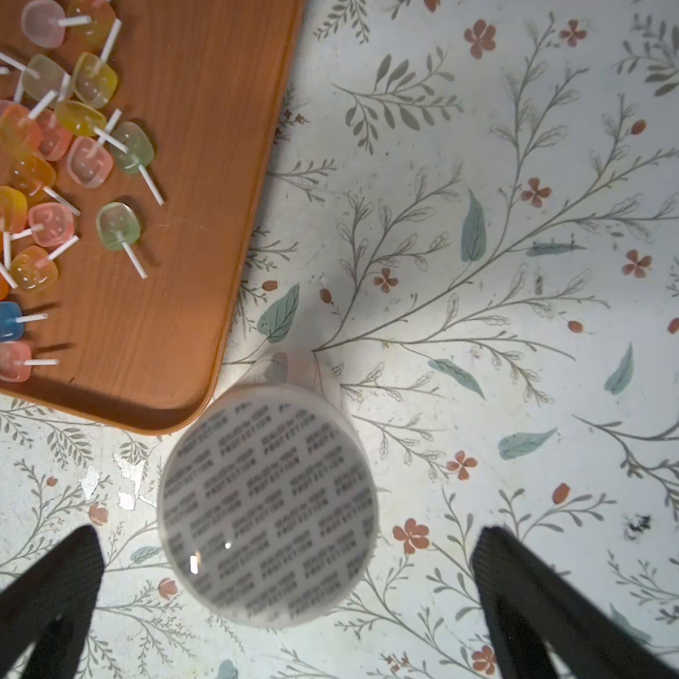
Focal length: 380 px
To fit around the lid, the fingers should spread 54 millimetres.
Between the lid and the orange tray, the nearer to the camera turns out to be the lid.
